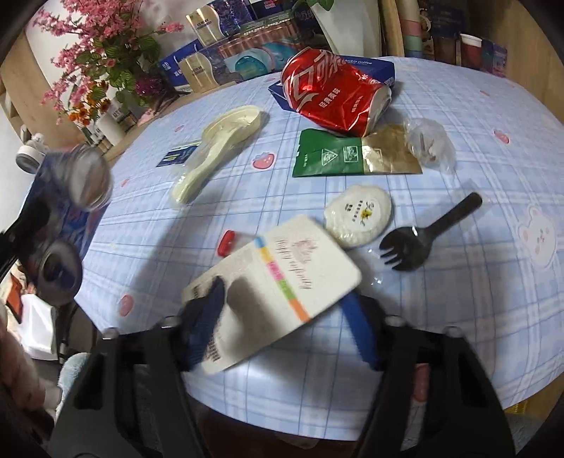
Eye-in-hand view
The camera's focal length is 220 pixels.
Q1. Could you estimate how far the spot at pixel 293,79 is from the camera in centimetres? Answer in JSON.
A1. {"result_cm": 16.1}

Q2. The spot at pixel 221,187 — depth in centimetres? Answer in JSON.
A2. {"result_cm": 21.8}

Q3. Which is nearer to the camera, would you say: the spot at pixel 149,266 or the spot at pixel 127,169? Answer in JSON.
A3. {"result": "spot at pixel 149,266"}

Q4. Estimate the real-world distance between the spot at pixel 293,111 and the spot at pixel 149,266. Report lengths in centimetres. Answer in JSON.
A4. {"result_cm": 26.0}

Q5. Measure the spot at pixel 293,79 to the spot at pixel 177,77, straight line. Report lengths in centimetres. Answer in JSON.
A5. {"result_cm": 90.2}

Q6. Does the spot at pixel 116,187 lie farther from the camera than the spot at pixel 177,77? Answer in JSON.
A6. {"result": false}

